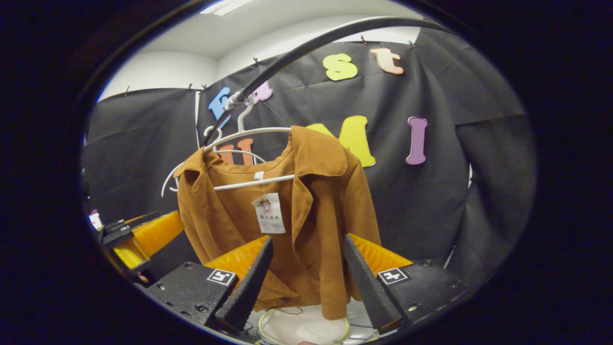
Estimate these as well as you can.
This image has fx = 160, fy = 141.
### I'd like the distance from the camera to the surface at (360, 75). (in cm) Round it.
66 cm

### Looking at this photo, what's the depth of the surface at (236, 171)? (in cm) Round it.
27 cm

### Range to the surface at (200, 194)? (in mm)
217 mm

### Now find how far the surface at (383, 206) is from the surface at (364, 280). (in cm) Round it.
83 cm

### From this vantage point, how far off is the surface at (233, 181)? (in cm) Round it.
26 cm

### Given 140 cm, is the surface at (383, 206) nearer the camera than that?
yes

